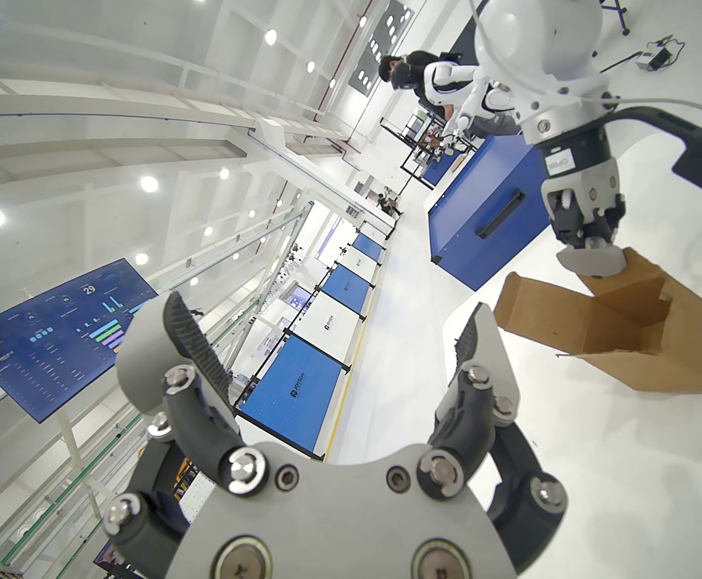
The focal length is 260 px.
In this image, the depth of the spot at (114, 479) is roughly 207.1 inches.
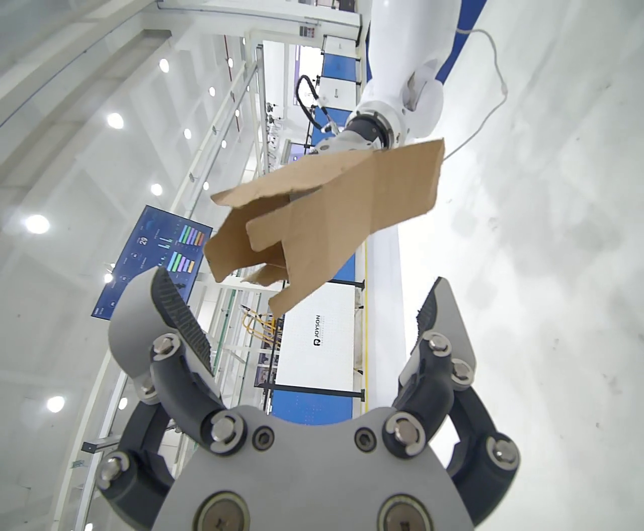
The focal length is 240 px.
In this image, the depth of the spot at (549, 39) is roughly 10.5 inches.
